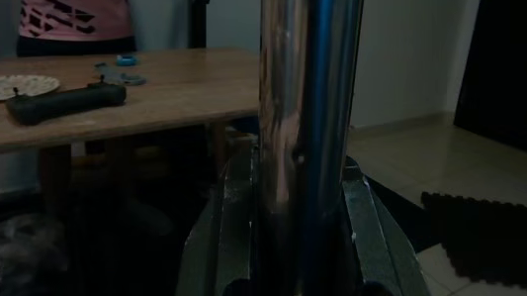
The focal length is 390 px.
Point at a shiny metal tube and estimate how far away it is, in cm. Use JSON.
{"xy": [295, 172], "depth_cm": 7.0}
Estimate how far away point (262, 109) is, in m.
0.073
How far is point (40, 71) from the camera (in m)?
0.870
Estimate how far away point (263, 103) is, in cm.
7.2
